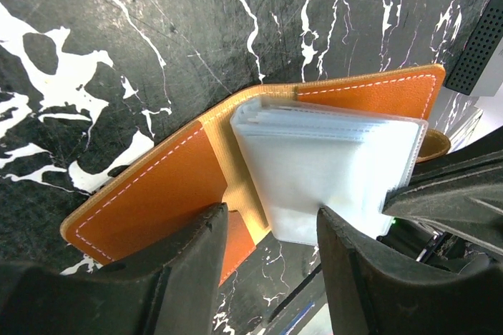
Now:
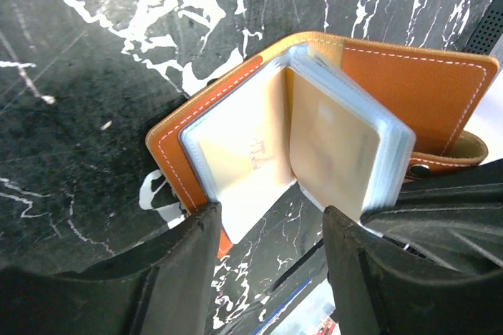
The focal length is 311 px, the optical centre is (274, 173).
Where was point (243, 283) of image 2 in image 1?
[226, 329]
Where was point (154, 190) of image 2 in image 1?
hidden
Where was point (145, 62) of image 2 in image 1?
[8, 177]
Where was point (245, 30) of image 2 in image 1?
[144, 110]
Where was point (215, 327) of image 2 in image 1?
out of view
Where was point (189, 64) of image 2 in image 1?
[75, 163]
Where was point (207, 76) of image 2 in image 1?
[106, 167]
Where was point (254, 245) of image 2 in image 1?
[228, 295]
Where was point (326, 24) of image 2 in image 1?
[262, 76]
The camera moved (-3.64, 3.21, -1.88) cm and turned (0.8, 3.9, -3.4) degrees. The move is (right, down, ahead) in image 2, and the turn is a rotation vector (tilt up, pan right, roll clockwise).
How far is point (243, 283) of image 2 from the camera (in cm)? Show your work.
Same point in image 1: (226, 329)
Lens distortion: small
With the camera's turn undone = (226, 329) rotated by (-0.8, -3.9, 3.4) degrees = (194, 333)
Disparity in y = 333 - 283 = 50 px
Pixels from centre = 333 - 173 = 160 px
Depth = (focal length * move down - pixels from centre * move ahead) / disparity = (311 * 3.21 - 160 * (-1.88)) / 50 = (998.31 - (-300.8)) / 50 = 1299.11 / 50 = 26.0 cm
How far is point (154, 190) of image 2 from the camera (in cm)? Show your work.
Same point in image 1: hidden, so can't triangulate
Depth ≈ 12.7 cm
